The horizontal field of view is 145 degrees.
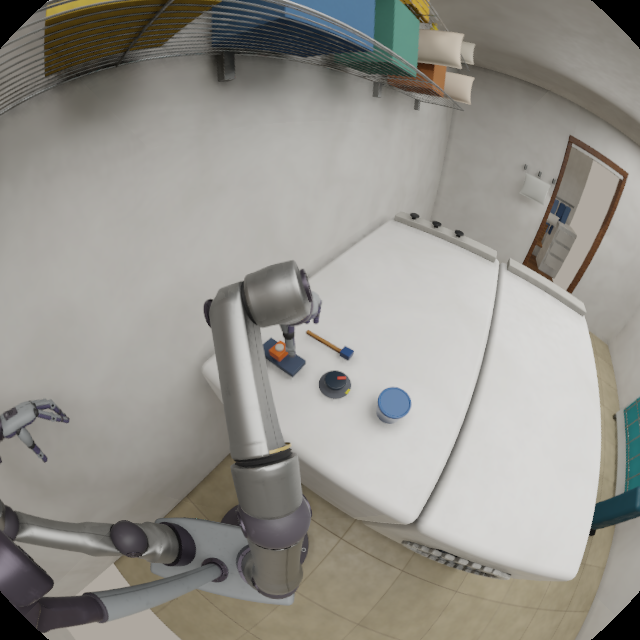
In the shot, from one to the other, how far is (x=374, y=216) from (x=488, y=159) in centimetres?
219.6

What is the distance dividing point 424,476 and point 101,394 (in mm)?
998

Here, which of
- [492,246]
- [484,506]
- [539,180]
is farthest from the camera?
[492,246]

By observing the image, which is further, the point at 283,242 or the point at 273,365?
the point at 283,242

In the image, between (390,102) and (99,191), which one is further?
(390,102)

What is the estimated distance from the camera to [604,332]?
6.695ft

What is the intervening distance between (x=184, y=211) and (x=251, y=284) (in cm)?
49.0

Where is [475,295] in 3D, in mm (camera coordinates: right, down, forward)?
(799, -126, 1127)

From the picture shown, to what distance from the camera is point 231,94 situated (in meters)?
0.47

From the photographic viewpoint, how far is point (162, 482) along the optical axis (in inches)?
37.58

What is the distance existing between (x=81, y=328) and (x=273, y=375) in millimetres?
610

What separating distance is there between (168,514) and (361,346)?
1.63m

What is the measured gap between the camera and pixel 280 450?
23.9cm

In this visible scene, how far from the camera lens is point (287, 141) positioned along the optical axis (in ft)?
2.40

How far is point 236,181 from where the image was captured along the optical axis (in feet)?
2.20

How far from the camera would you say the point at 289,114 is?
663mm

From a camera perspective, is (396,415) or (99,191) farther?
(396,415)

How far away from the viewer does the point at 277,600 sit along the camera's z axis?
15.64 inches

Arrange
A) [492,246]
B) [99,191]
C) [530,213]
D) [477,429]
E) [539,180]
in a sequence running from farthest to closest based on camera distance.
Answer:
[492,246]
[530,213]
[539,180]
[477,429]
[99,191]

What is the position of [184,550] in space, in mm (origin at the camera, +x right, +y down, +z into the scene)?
(-402, 684, 447)

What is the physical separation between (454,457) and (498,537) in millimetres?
320

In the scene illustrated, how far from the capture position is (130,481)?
0.75 meters

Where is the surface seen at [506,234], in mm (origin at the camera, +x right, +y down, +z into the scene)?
(2489, -1141, 2599)
